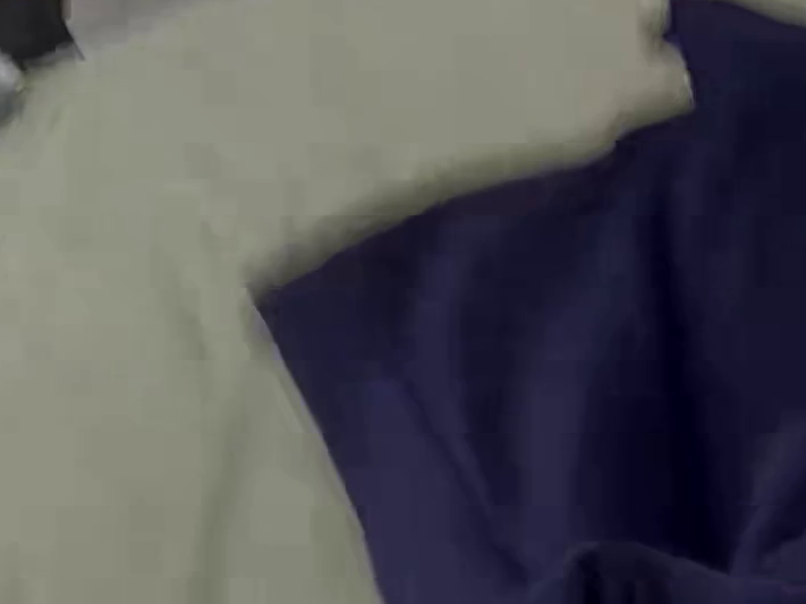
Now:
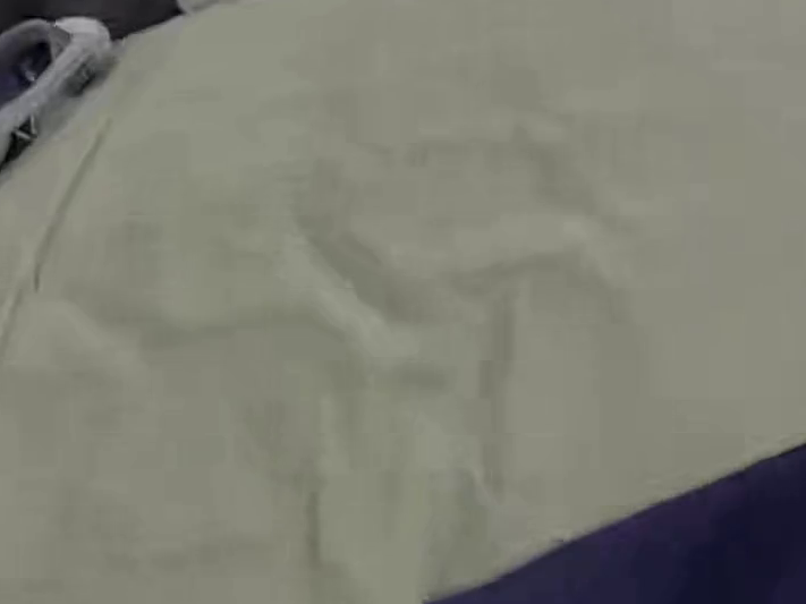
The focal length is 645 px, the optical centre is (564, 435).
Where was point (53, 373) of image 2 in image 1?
[17, 285]
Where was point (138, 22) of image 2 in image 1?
[41, 52]
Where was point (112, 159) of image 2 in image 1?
[42, 155]
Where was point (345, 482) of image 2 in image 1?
[208, 286]
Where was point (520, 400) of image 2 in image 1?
[314, 224]
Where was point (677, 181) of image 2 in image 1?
[434, 91]
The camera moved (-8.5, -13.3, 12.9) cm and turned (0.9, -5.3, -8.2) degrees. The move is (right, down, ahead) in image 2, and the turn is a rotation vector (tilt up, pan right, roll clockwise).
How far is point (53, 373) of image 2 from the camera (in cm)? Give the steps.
Match in image 1: (17, 285)
Lens distortion: too large to triangulate
Estimated depth ≈ 28.4 cm
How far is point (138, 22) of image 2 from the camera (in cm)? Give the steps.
Match in image 1: (41, 52)
Lens distortion: too large to triangulate
Estimated depth ≈ 67.5 cm
